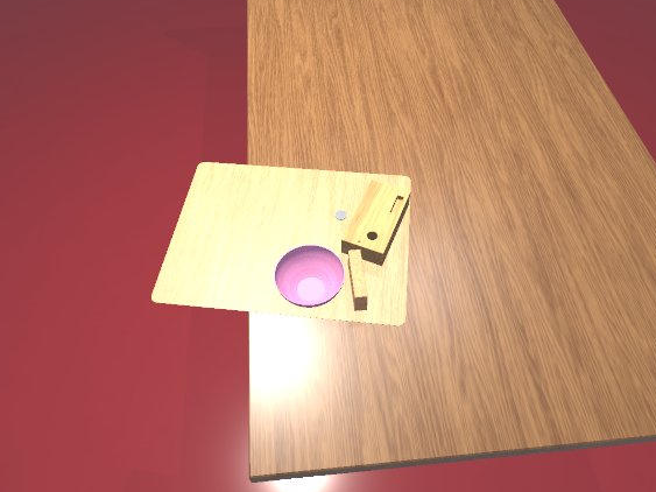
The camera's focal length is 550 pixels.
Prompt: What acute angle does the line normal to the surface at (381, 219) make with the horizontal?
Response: 90 degrees.

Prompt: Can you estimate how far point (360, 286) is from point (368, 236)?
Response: 4 in.

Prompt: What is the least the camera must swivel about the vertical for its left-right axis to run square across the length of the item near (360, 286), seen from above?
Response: 3 degrees.

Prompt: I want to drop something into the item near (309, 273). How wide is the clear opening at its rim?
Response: 4 in.

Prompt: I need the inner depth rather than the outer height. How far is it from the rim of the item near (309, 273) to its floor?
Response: 2 in.

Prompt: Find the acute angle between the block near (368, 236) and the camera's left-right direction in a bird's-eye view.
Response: 67 degrees.

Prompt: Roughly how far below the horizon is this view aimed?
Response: 55 degrees.

